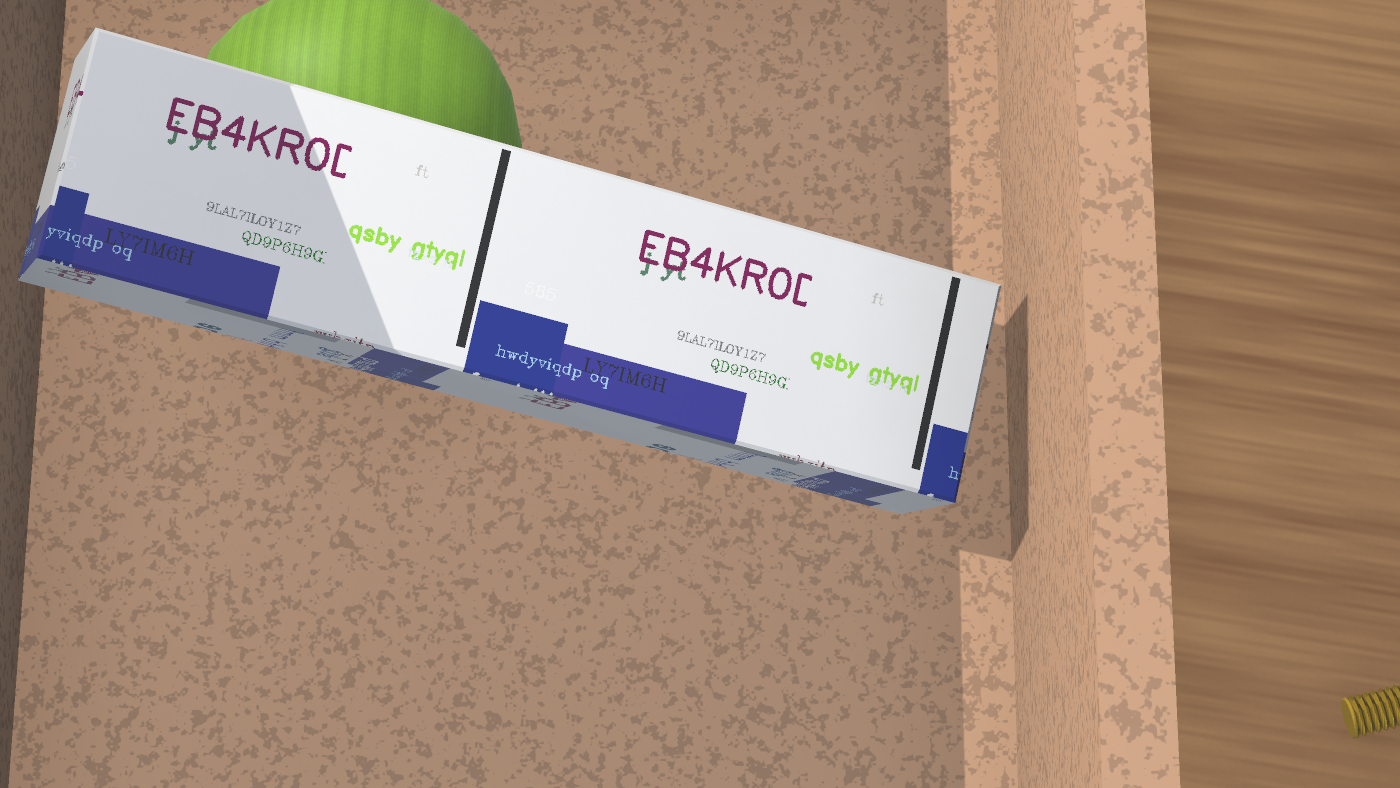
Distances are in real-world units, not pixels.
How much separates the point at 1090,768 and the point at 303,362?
301mm

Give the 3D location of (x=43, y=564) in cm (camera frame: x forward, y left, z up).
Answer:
(87.1, 15.6, -4.0)

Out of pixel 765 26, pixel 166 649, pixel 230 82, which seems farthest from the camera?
pixel 765 26

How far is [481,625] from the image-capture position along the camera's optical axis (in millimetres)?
863

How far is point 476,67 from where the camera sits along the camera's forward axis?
0.822 m

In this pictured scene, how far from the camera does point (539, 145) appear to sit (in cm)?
90.8

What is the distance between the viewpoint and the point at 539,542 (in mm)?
870

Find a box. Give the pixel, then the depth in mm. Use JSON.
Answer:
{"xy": [507, 277], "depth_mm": 768}

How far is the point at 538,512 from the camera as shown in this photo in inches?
34.37

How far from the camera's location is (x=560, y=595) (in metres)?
0.865

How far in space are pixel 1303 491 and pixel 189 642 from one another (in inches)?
10.48

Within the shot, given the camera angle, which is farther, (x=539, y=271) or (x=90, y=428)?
(x=90, y=428)

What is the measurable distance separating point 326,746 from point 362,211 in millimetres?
152

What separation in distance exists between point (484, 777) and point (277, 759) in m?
0.048

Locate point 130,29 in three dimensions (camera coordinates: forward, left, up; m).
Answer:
(0.922, 0.143, 0.091)

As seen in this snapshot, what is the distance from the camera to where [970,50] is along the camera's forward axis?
0.914m

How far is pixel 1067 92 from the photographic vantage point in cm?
69.1

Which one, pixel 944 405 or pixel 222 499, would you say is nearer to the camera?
pixel 944 405
